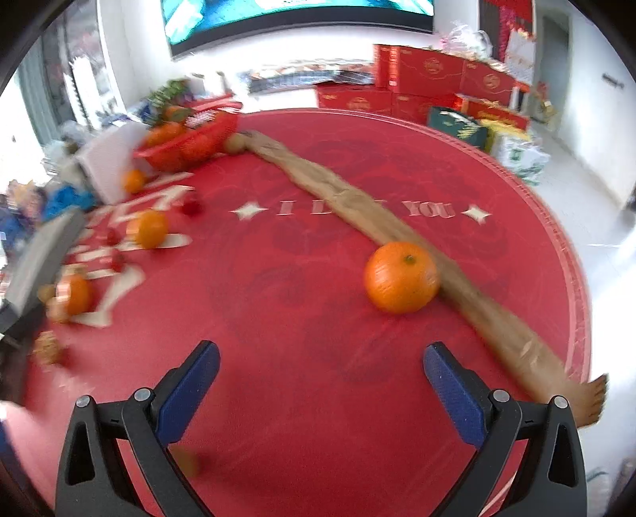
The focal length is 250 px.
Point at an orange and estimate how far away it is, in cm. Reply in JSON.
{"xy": [400, 273], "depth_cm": 10.9}
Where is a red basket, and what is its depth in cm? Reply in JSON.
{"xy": [186, 151], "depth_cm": 22.9}
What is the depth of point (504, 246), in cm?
15.0
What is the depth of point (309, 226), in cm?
17.2
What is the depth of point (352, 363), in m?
0.113
